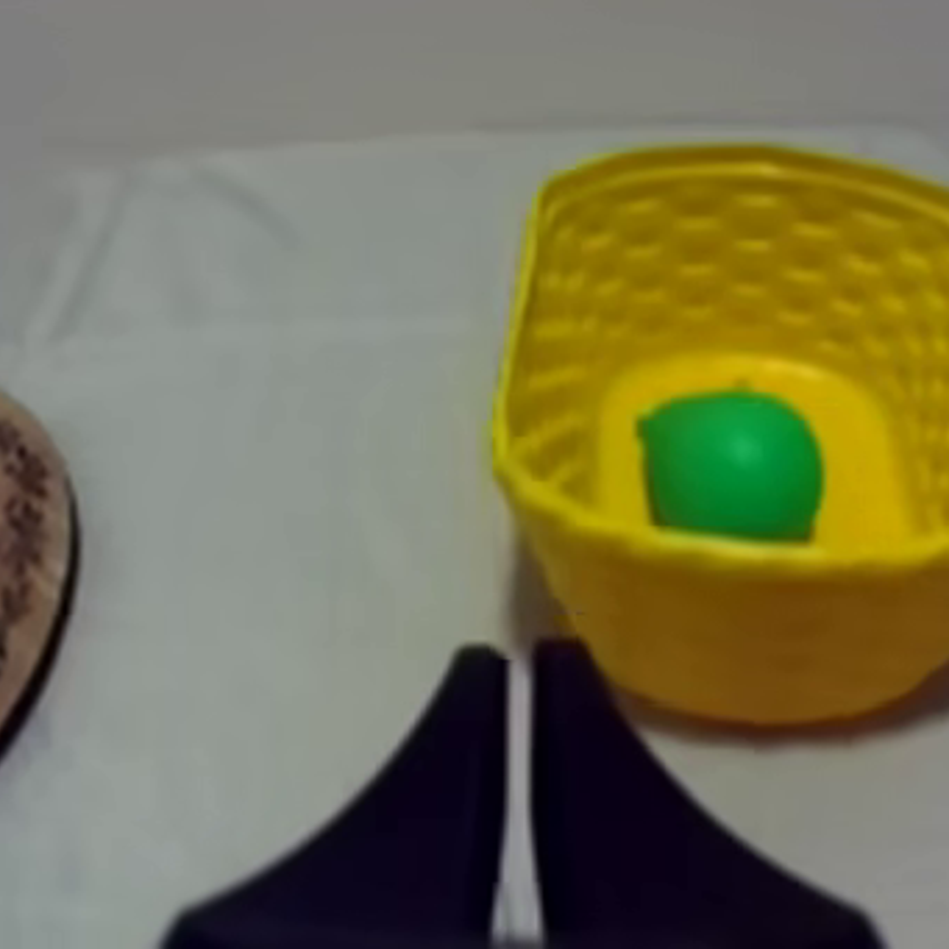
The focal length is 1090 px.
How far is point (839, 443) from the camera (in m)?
0.447
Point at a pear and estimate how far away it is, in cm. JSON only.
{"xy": [730, 466], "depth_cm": 36.3}
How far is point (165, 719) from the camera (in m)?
0.348
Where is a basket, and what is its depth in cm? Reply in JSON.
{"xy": [794, 613], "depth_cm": 28.7}
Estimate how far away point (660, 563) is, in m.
0.277
